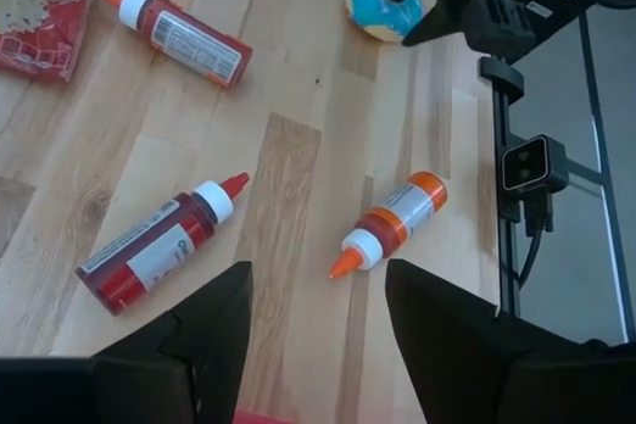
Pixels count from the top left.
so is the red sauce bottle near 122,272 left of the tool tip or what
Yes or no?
Yes
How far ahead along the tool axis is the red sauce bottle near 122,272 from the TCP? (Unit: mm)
92 millimetres
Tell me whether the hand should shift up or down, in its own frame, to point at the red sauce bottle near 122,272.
Down
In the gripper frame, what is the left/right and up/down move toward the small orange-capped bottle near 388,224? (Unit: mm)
61 millimetres to the right, 53 millimetres down
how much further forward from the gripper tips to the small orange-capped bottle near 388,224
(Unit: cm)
16.8 centimetres
